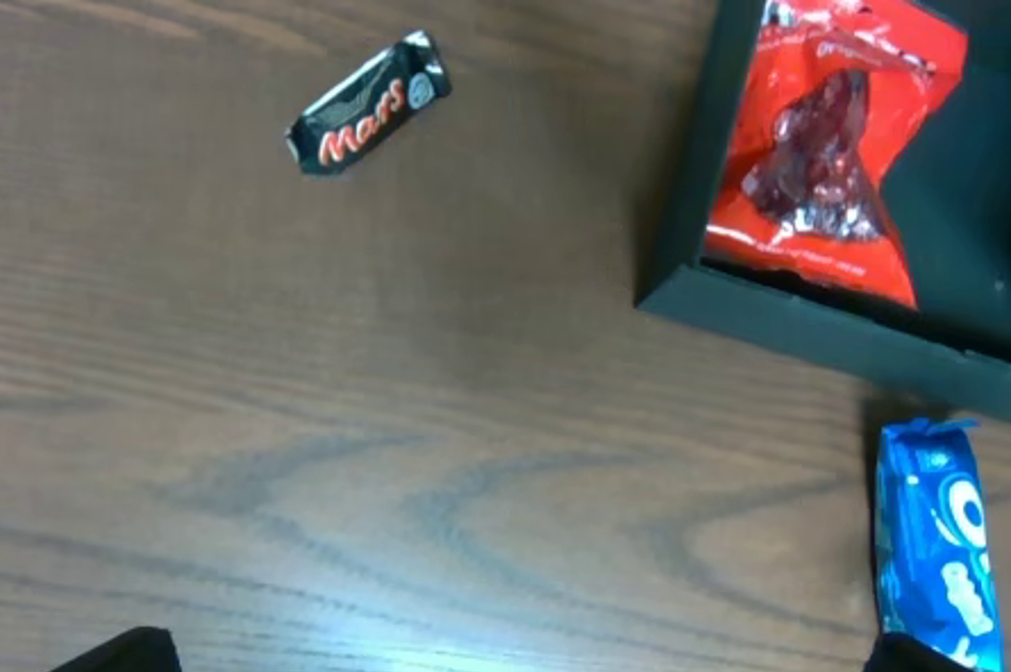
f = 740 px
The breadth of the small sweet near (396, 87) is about 1.2 inches.
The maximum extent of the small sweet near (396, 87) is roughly 3.3 inches.
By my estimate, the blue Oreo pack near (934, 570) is 12.7 inches from the camera.
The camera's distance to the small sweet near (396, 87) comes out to 13.2 inches.
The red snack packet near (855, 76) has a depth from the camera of 13.0 inches.
